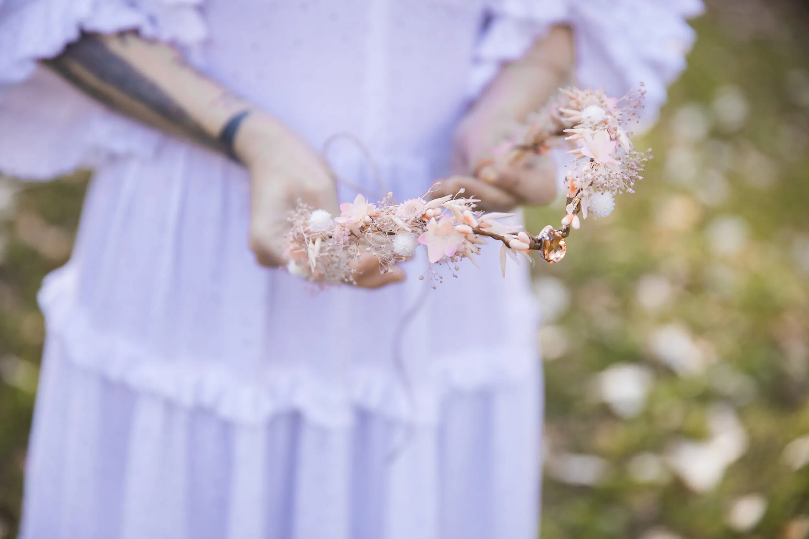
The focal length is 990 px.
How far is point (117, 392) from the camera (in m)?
0.703
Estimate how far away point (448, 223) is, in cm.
47.0
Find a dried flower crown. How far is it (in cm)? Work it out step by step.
Pixel: (460, 217)
Endpoints: (289, 268), (628, 142)
Apparent span = sqrt((628 - 289)^2 + (268 - 142)^2) = 362 px
Actual span ≈ 18.0 cm
Distance = focal length * actual span / apparent span = 990 * 18.0 / 362 = 49.2 cm
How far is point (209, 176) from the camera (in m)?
0.659
